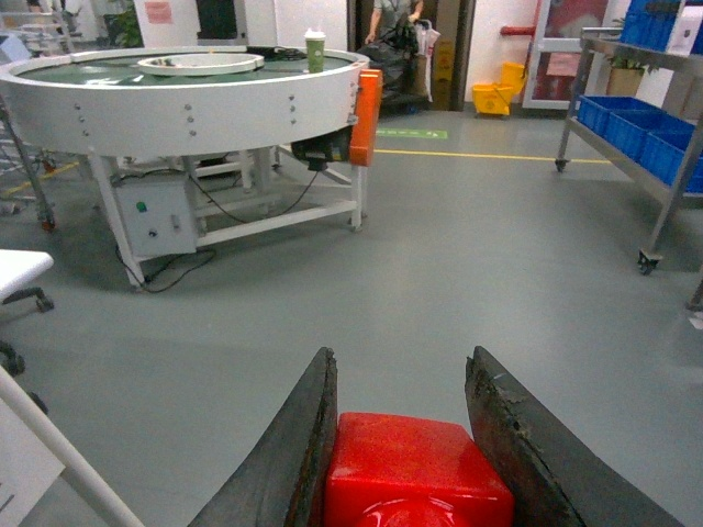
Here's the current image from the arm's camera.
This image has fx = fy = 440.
The distance between the lens and the red block @ 411,466 is 0.08 meters.
Of the shelf @ 665,190 and the spot at pixel 381,482, the one nearer the lens is the spot at pixel 381,482.
The depth of the spot at pixel 613,124 exceeds that of the spot at pixel 336,142 by 0.46 meters.
The spot at pixel 167,228 is at a depth of 1.83 meters.
Of the spot at pixel 672,206 and the spot at pixel 24,466, the shallower in depth is the spot at pixel 24,466.
